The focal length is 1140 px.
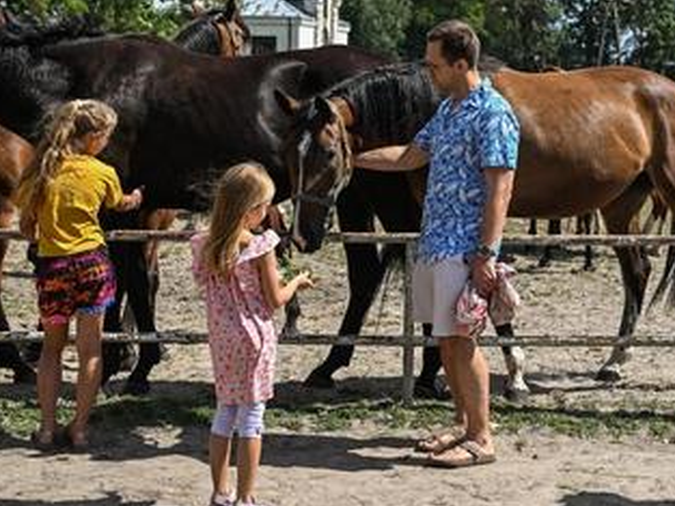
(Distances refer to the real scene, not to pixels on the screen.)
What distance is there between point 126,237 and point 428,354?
74.9 inches

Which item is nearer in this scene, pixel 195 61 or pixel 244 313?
pixel 244 313

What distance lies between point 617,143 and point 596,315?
238cm

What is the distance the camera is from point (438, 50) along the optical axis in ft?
16.4

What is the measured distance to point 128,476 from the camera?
17.6ft

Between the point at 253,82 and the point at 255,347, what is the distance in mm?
2753

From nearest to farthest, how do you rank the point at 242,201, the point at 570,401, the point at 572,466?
the point at 242,201
the point at 572,466
the point at 570,401

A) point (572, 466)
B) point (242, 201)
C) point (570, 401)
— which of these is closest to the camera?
point (242, 201)

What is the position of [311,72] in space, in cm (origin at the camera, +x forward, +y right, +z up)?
(705, -16, 112)

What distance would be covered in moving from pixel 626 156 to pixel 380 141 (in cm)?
175

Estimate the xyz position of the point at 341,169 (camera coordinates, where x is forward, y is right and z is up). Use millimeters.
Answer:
(5908, 25, 437)

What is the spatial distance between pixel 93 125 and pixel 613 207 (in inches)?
156

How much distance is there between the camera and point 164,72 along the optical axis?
6.91 metres

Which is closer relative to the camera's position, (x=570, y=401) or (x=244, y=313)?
(x=244, y=313)

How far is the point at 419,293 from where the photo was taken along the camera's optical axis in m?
5.45

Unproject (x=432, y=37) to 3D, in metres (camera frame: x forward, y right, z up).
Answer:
(5.02, 0.42, 0.96)

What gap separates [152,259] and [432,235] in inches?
108

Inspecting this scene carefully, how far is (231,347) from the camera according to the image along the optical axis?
15.4 ft

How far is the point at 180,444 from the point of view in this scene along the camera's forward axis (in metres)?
5.91

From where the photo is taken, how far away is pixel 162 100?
6.83 m

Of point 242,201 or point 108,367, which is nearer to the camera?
point 242,201

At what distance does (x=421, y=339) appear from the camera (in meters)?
6.31

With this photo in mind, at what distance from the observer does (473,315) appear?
5020 mm
